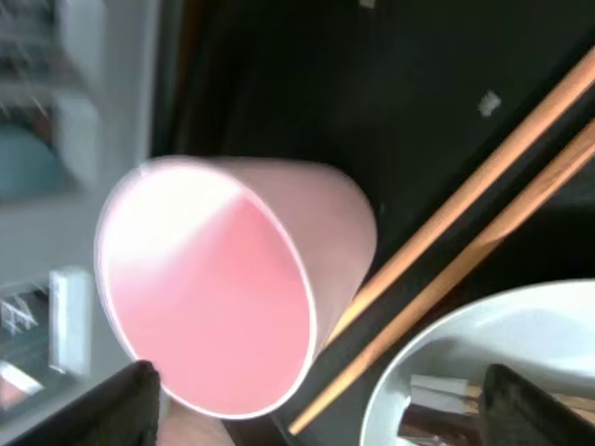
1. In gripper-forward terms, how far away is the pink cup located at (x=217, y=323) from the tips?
Roughly 6.1 centimeters ahead of the tips.
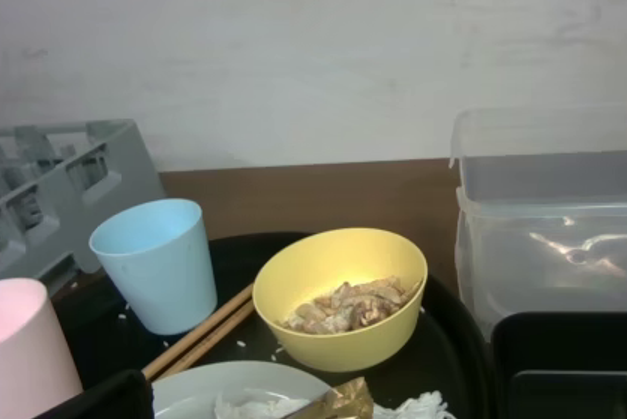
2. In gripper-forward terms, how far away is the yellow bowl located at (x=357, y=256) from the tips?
Roughly 26.5 centimeters ahead of the tips.
